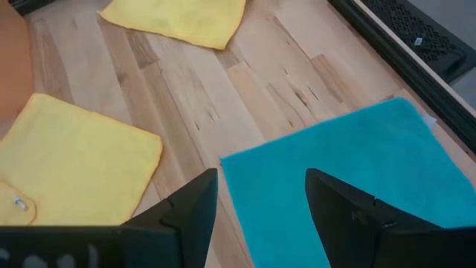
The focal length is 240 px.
Prompt: If only the gripper can move, must it move right to line up with the teal microfiber towel seen at x=374, y=147? (Y/N)
Response: Y

Prompt: For avoiding the cloth seen at x=201, y=21, which lateral direction is correct for the gripper?
Response: right

Prompt: Which vertical direction in the frame gets the cloth seen at x=201, y=21 over to the teal microfiber towel seen at x=374, y=147?
Response: down

Prompt: Would the fingertips end up beyond the teal microfiber towel seen at x=374, y=147 if the gripper moved forward exactly 48 cm? (Y/N)
Response: Y

